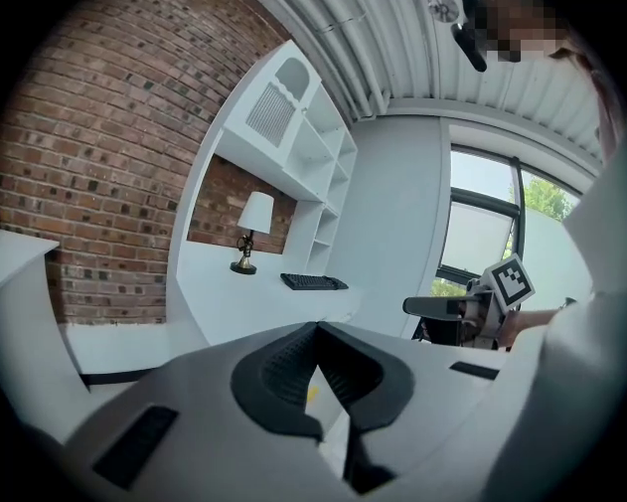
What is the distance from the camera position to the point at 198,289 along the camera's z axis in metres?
0.376

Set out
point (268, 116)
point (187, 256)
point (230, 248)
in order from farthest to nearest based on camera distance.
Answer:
1. point (230, 248)
2. point (187, 256)
3. point (268, 116)

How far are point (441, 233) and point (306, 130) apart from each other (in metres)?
1.254

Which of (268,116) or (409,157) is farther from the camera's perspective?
(409,157)

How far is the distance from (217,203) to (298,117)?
1.939 ft

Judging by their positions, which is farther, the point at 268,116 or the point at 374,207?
the point at 374,207

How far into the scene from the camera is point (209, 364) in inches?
1.94

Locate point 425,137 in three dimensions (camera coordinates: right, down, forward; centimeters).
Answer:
(113.9, -115.6, 109.2)

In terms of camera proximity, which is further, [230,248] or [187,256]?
[230,248]

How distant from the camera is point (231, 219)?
784 millimetres

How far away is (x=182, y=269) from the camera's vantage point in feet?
1.469

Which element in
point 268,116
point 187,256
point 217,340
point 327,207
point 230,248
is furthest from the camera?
point 327,207

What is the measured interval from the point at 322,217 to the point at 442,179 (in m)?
1.152

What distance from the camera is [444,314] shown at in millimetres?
152

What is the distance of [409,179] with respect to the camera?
3.806 feet

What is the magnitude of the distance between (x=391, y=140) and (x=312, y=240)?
1.400 meters

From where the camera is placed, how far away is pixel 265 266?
0.910 metres

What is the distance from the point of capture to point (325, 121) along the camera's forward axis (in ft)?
2.925

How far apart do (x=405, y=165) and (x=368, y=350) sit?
1.650 m

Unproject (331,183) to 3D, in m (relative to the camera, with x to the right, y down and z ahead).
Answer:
(0.153, -0.581, 1.218)

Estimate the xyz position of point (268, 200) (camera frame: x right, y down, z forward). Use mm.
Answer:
(-207, -235, 660)

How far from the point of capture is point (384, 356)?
0.059m

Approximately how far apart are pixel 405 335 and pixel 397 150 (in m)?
1.747
